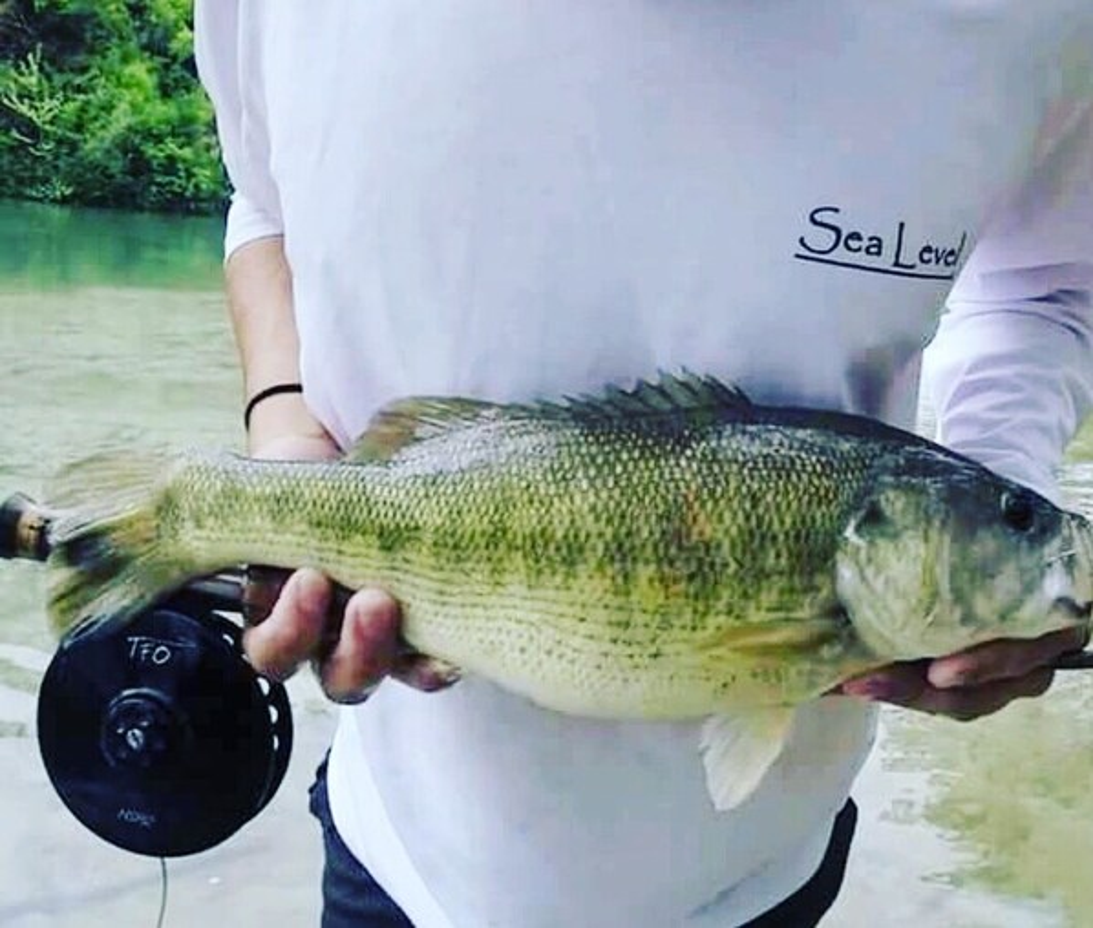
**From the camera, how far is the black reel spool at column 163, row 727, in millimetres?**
Maybe 983 mm.

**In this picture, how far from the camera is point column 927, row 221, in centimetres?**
The camera is 82.2 cm from point column 927, row 221.

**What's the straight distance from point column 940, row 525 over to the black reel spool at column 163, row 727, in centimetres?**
About 32.1 cm.

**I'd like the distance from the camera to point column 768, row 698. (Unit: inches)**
I'd estimate 31.6 in.

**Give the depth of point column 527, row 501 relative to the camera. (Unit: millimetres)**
Roughly 828 mm.

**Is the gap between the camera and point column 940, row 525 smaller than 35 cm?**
no

